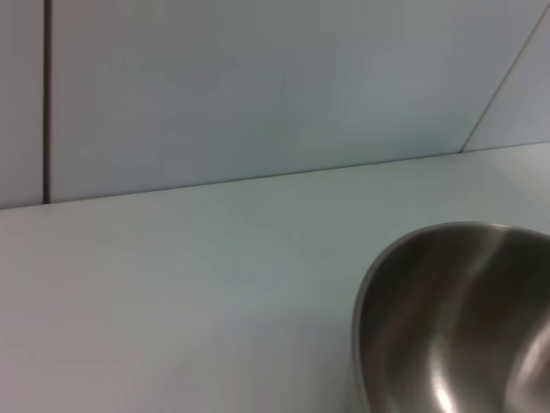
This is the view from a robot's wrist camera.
Measured in 3D, the distance from point (308, 153) to point (131, 42) is eighteen centimetres.
Of the two, point (63, 24) and point (271, 76), the farther is point (271, 76).
The depth of the bowl near (455, 327) is twenty-nine centimetres.
